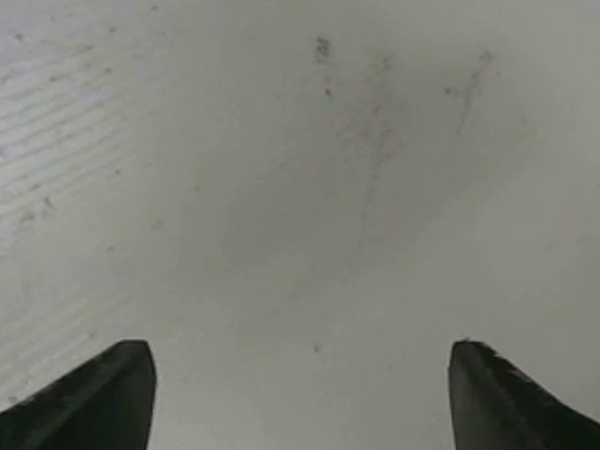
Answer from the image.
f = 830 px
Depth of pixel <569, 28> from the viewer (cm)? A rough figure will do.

43 cm

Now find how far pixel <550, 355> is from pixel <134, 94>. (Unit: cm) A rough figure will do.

21 cm

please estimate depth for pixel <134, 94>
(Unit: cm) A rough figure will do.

27 cm

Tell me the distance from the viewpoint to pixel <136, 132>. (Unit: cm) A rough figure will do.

27 cm

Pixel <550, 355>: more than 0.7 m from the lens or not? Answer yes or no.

no

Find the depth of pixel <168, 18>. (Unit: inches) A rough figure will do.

11 in

